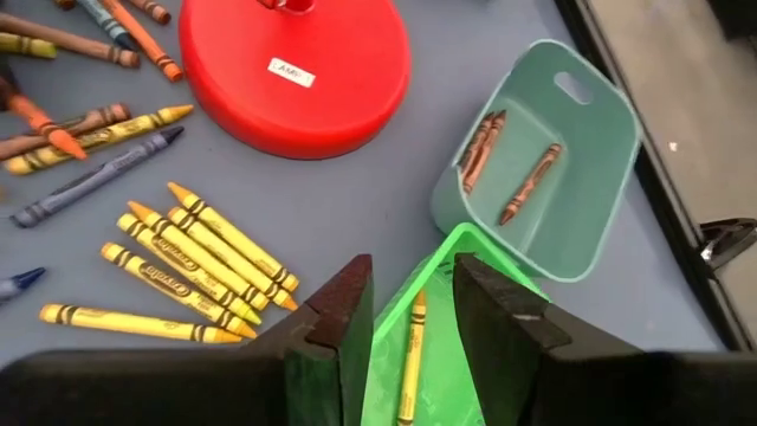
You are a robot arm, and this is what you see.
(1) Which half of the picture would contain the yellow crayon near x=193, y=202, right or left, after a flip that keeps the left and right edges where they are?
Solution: left
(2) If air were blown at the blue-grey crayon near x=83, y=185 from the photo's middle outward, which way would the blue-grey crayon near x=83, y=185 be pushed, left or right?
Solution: left
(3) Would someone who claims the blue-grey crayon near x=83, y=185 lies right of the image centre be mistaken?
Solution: yes
